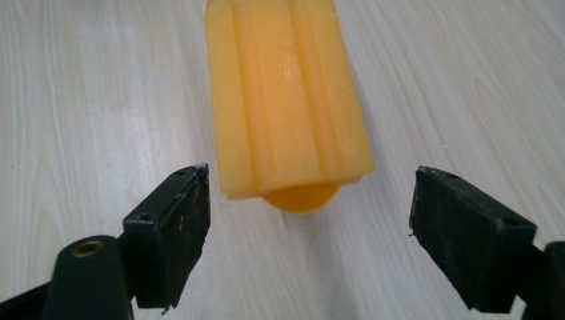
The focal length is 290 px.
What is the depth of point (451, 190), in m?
0.079
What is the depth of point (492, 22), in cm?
26.9
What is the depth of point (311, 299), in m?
0.195
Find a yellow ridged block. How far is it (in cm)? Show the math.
Position in the image: (293, 148)
Edges: (214, 110), (356, 98)
Size in the image = sqrt((356 - 214)**2 + (110 - 98)**2) = 143 px
Actual size ~ 7.0 cm
Distance from the camera = focal length * actual size / size in the image = 290 * 7.0 / 143 = 14.2 cm
